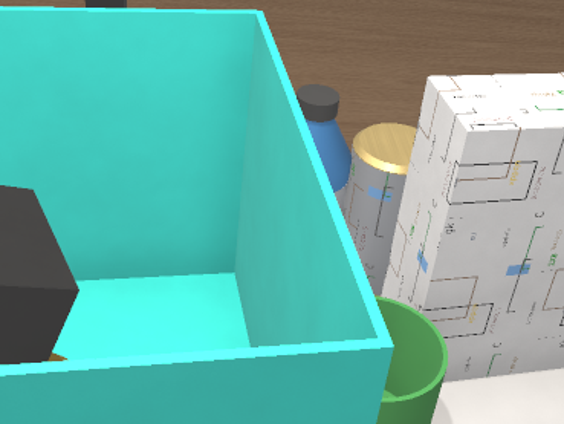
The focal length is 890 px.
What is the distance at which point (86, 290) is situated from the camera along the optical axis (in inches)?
25.99

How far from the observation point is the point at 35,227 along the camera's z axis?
53.2cm

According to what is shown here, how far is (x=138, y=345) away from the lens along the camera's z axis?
24.42 inches

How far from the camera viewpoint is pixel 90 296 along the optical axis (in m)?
0.66

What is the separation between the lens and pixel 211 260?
68.0cm

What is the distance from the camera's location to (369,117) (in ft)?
8.66

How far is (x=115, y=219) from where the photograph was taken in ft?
2.10

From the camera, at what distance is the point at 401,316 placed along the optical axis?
566mm
